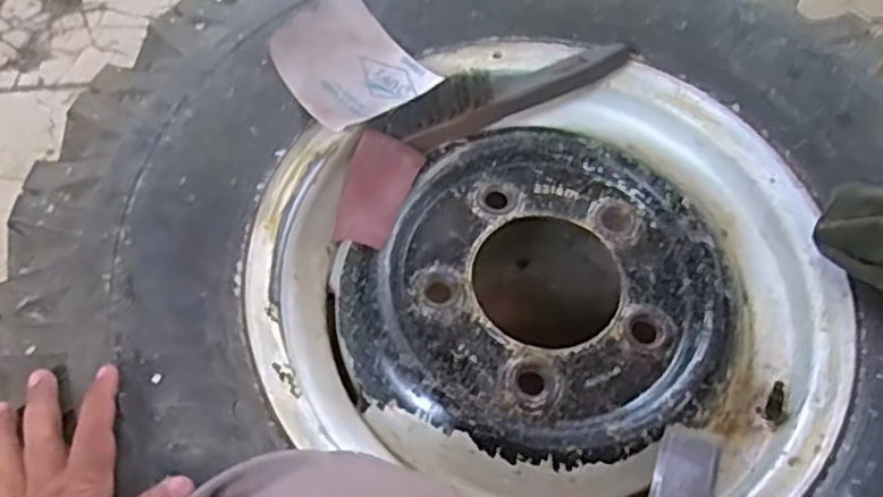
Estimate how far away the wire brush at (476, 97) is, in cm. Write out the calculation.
Edges: (396, 137), (619, 42)
Physical size across the line of sight ≈ 20.4 cm
Size in pixels = √((619 - 396)² + (137 - 42)²) = 242 px
Focal length ≈ 760 px
Depth = focal length · physical size / size in pixels = 760 · 20.4 / 242 = 64.1 cm
